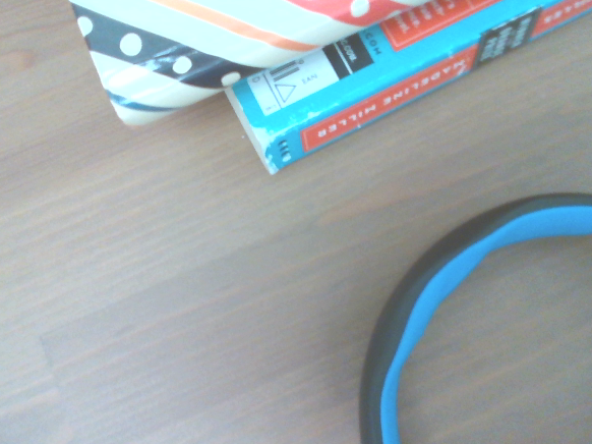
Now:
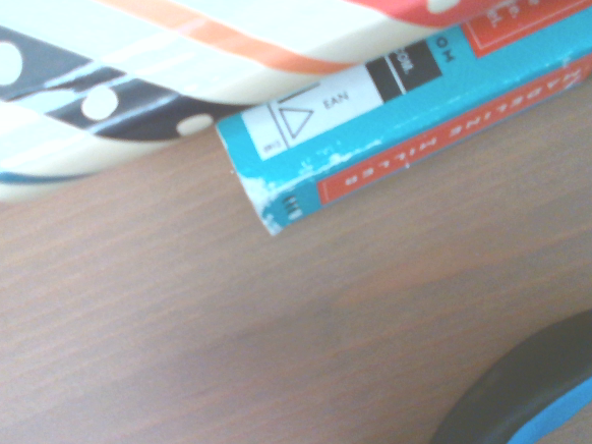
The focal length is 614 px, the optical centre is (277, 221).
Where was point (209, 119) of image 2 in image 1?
[238, 75]
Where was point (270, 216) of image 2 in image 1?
[270, 156]
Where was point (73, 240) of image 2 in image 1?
[134, 186]
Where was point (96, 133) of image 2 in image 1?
[181, 81]
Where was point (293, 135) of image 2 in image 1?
[284, 101]
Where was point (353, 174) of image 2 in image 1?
[323, 128]
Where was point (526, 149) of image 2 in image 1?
[440, 118]
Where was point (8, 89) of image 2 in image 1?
[134, 58]
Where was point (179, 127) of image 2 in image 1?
[222, 80]
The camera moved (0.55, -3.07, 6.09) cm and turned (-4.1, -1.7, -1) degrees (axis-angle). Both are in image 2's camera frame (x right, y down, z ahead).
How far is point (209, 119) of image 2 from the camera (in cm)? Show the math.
In image 1: (238, 75)
Lens distortion: small
Without the rotation = (238, 75) rotated by (4.1, 1.7, 1) degrees = (259, 27)
Disparity in y = 27 - 119 = -92 px
Pixels from centre = 27 - 221 = -194 px
Depth = (focal length × move down - pixels from centre × move ahead) / disparity = (614 × (-3.07) - (-194) × 6.09) / (-92) = (-1884.98 - (-1181.46)) / (-92) = -703.52 / (-92) = 7.6 cm
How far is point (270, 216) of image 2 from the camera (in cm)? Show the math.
In image 1: (270, 156)
Lens distortion: small
Without the rotation = (270, 156) rotated by (4.1, 1.7, 1) degrees = (290, 111)
Disparity in y = 111 - 216 = -105 px
Pixels from centre = 111 - 221 = -110 px
Depth = (focal length × move down - pixels from centre × move ahead) / disparity = (614 × (-3.07) - (-110) × 6.09) / (-105) = (-1884.98 - (-669.9)) / (-105) = -1215.08 / (-105) = 11.6 cm
